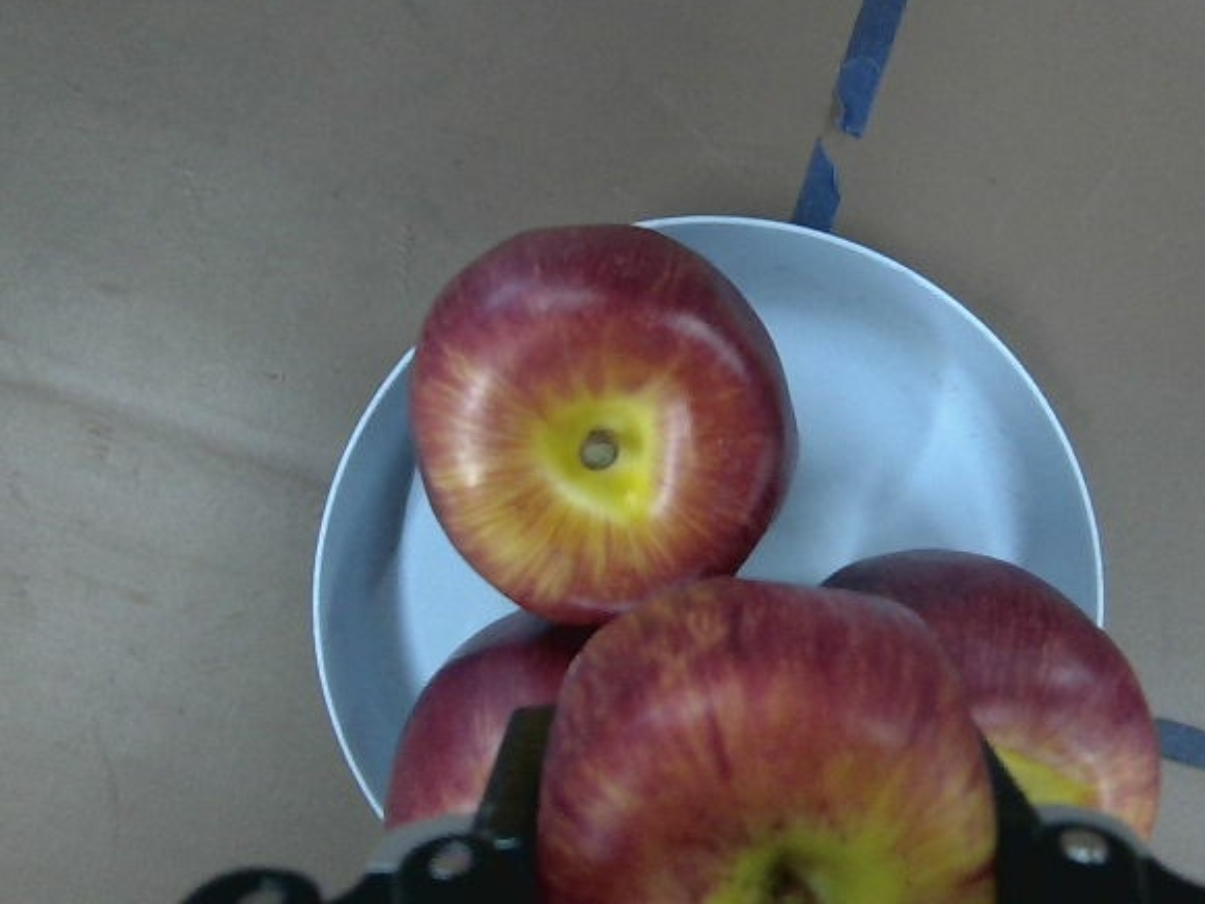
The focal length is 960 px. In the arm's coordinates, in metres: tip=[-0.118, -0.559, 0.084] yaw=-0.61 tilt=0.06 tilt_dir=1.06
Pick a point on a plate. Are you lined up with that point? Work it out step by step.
Plate: pixel (934, 442)
Spot straight below the gripper: (719, 625)
Offset right in the picture ~ 0.053 m
Offset up in the picture ~ 0.047 m
Picture right, in the arm's axes = (cos(yaw), sin(yaw)) = (cos(-0.61), sin(-0.61)) = (0.820, -0.573)
Picture up, in the arm's axes = (-sin(yaw), cos(yaw)) = (0.573, 0.820)
Move = offset right * picture right + offset up * picture up = 0.053 * (0.820, -0.573) + 0.047 * (0.573, 0.820) = (0.070, 0.008) m
Target = tip + move = (-0.118, -0.559) + (0.070, 0.008) = (-0.048, -0.551) m
Distance to move = sqrt(0.070**2 + 0.008**2) = 0.070 m
Lined up (within 0.02 m)? 0.070 >= 0.02, so no
